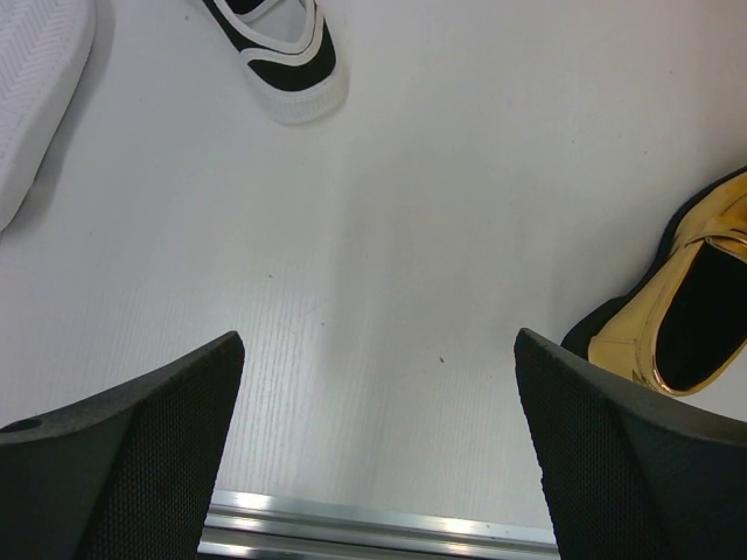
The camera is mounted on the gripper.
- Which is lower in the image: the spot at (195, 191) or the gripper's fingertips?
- the gripper's fingertips
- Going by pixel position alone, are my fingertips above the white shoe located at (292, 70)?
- no
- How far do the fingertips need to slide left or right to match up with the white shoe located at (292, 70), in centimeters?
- 6.2 cm left
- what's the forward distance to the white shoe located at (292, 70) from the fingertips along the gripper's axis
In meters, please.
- around 0.251 m
